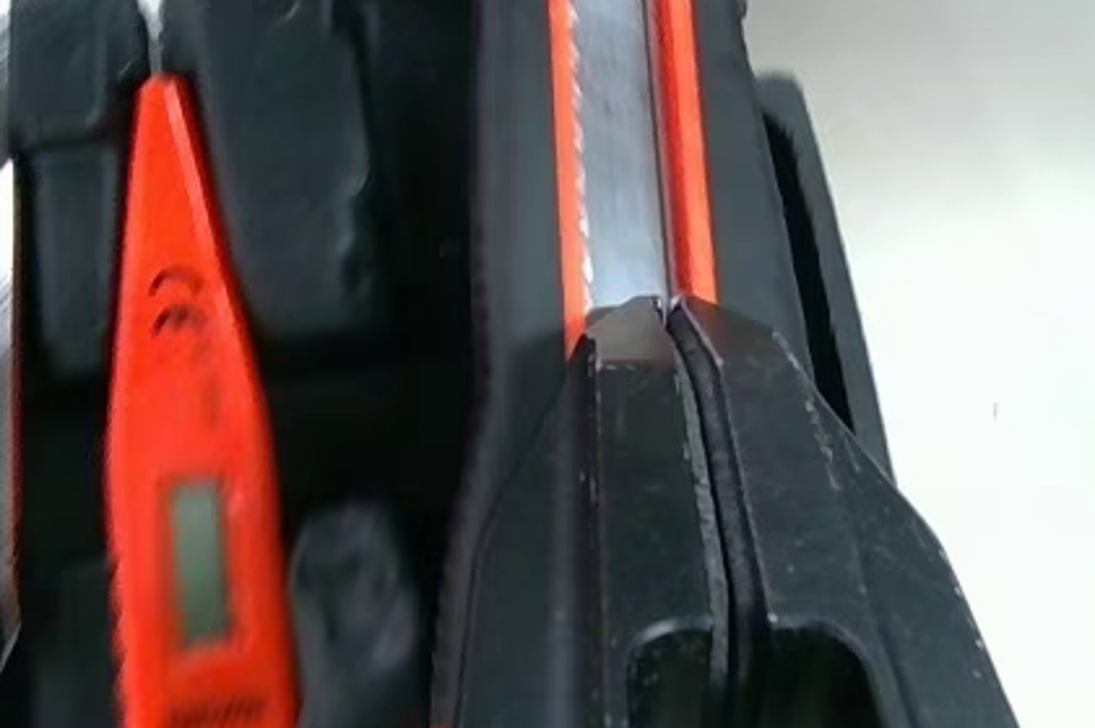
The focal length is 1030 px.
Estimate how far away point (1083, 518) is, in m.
0.144
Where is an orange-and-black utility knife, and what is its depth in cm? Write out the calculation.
Pixel: (206, 661)
Edges: (108, 437), (269, 427)
Span in pixels = sqrt((269 - 108)^2 + (437 - 427)^2) = 161 px
Physical span ≈ 1.7 cm
Distance from the camera = focal length * physical span / span in pixels = 1030 * 1.7 / 161 = 10.9 cm
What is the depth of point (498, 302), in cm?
10.0
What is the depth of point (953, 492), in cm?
14.2
